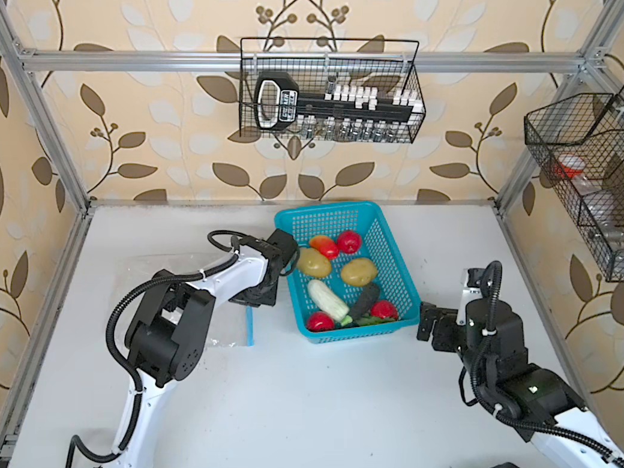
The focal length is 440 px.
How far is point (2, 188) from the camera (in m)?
0.918
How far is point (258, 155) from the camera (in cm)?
113.7
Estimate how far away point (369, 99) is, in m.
0.836
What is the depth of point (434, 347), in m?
0.715
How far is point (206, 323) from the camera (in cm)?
58.7
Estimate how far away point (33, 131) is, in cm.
104.7
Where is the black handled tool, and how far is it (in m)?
(279, 101), 0.847 m
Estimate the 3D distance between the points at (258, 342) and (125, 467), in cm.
38.9
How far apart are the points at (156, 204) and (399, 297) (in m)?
0.684
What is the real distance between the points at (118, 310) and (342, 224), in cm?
70.9
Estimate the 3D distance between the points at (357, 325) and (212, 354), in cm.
31.4
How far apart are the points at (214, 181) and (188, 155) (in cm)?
10.8
